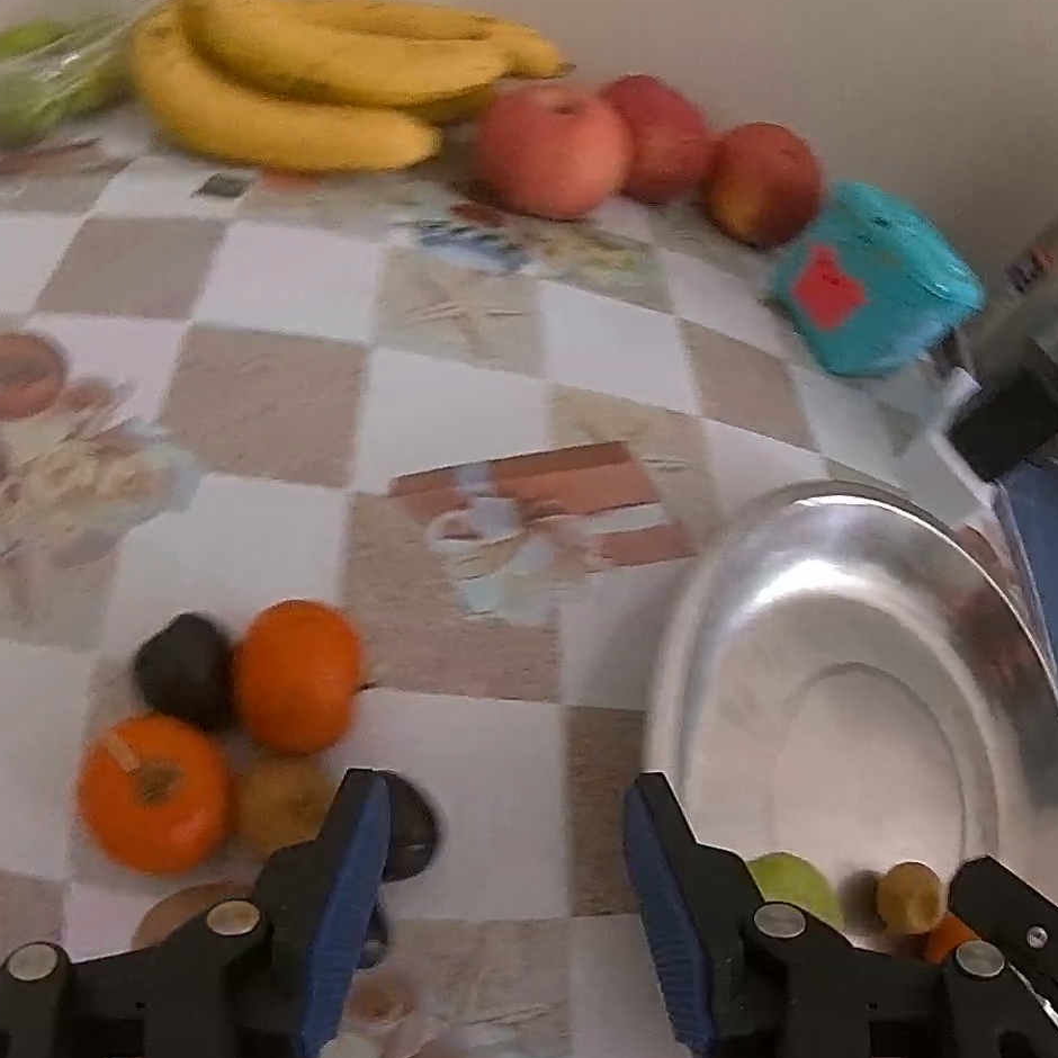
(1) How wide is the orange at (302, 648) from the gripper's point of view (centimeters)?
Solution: 3 cm
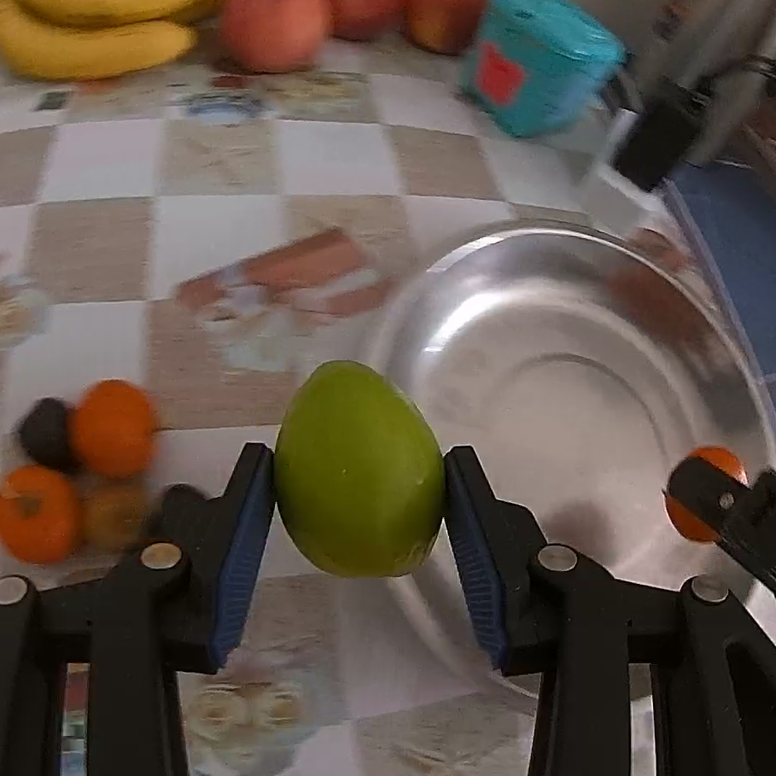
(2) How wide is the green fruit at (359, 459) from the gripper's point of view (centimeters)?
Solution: 4 cm
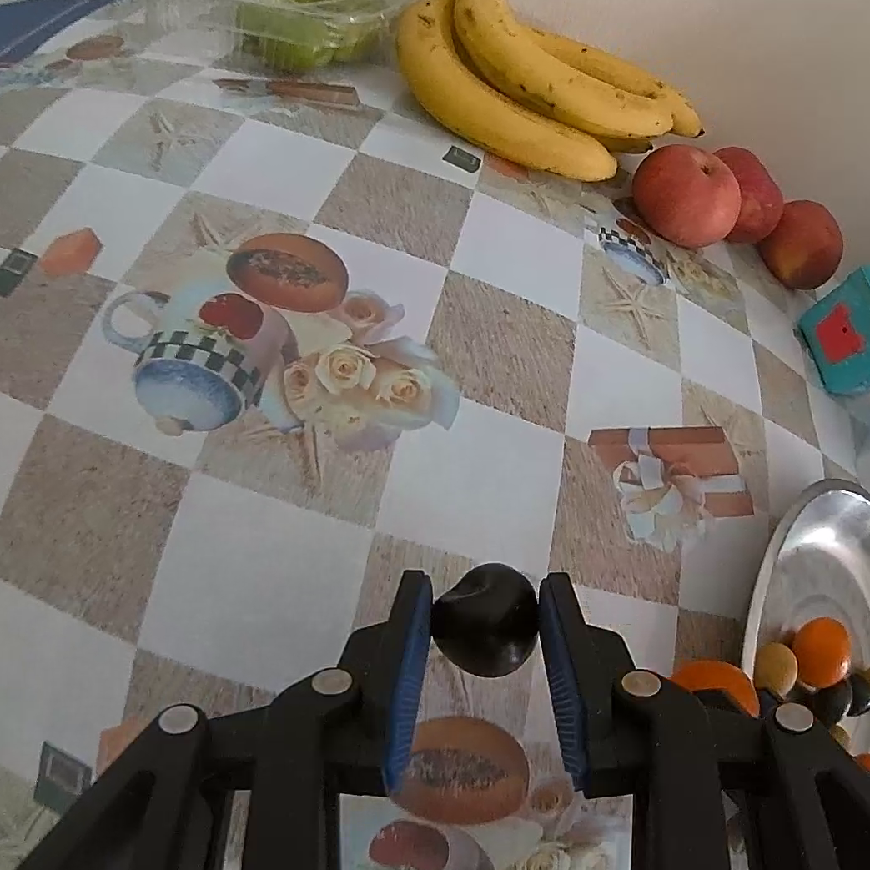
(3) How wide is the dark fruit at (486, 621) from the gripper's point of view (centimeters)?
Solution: 3 cm
